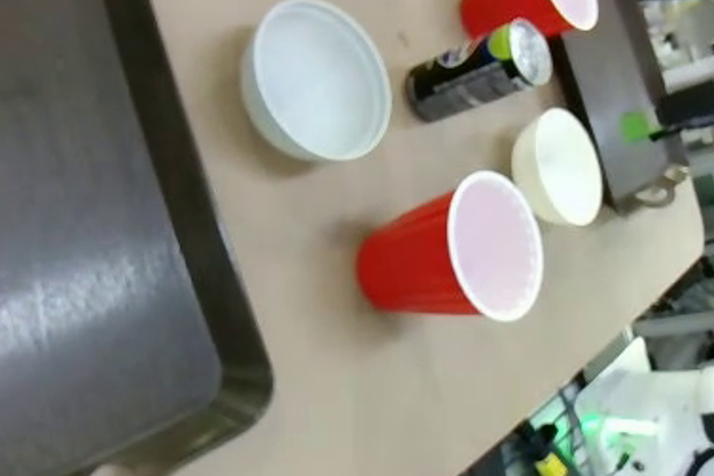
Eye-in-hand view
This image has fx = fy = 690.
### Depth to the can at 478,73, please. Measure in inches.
Maybe 19.6 in.

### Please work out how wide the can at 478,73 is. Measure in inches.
The can at 478,73: about 1.8 in.

